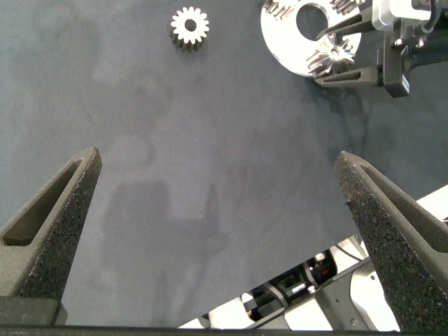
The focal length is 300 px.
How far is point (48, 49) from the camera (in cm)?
33.6
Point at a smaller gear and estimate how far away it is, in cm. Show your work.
Pixel: (189, 22)
Endpoints: (172, 29), (208, 29)
Span in pixels = 208 - 172 = 36 px
Real span ≈ 4.1 cm
Depth = focal length · real span / span in pixels = 300 · 4.1 / 36 = 34.2 cm
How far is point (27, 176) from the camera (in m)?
0.33
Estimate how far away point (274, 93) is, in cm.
38.3
